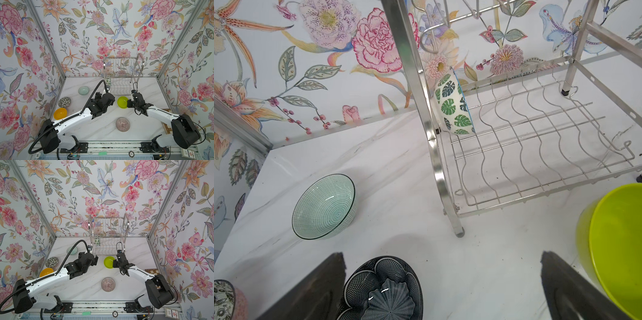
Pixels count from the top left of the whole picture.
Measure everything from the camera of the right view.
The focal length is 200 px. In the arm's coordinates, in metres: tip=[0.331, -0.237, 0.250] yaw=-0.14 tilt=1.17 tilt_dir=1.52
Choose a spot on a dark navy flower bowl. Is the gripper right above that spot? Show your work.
Dark navy flower bowl: pixel (381, 300)
Where the gripper would land: (475, 309)
Error right in the image ≈ -0.132 m
Error up in the image ≈ 0.012 m
Image right, in the arm's axes = (cos(yaw), sin(yaw)) = (cos(-0.14), sin(-0.14)) = (0.990, -0.140)
Image up, in the arm's axes = (-sin(yaw), cos(yaw)) = (0.140, 0.990)
Move = error right × image right + error up × image up = -0.132 × (0.990, -0.140) + 0.012 × (0.140, 0.990) = (-0.129, 0.030) m
Goal = tip + move = (0.331, -0.237) + (-0.129, 0.030) = (0.202, -0.207) m
Length of the move = √((-0.129)² + 0.030²) = 0.132 m
Lined up (within 0.02 m)? 0.132 ≥ 0.02, so no
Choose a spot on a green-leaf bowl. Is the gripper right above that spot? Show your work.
Green-leaf bowl: pixel (453, 105)
Where the gripper would land: (475, 309)
Error right in the image ≈ -0.002 m
Error up in the image ≈ 0.236 m
Image right, in the arm's axes = (cos(yaw), sin(yaw)) = (cos(-0.14), sin(-0.14)) = (0.990, -0.140)
Image up, in the arm's axes = (-sin(yaw), cos(yaw)) = (0.140, 0.990)
Move = error right × image right + error up × image up = -0.002 × (0.990, -0.140) + 0.236 × (0.140, 0.990) = (0.031, 0.234) m
Goal = tip + move = (0.331, -0.237) + (0.031, 0.234) = (0.362, -0.003) m
Length of the move = √(0.031² + 0.234²) = 0.236 m
Lined up (within 0.02 m)? 0.236 ≥ 0.02, so no
